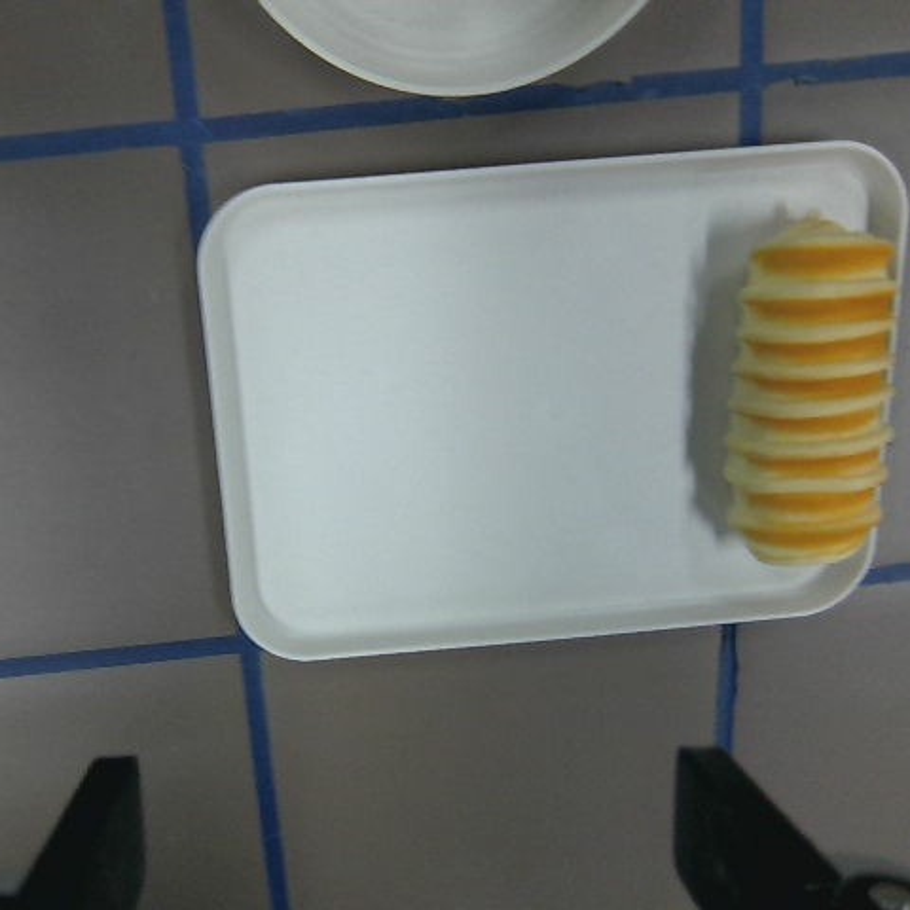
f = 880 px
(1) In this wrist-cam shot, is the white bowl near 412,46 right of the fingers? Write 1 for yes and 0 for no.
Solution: 1
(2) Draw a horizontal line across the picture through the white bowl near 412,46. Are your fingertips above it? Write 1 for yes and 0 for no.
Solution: 0
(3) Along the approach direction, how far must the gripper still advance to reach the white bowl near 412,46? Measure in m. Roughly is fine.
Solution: ~0.23 m
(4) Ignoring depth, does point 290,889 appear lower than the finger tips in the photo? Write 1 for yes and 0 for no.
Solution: 1
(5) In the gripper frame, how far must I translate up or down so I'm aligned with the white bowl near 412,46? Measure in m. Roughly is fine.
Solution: 0.20 m up
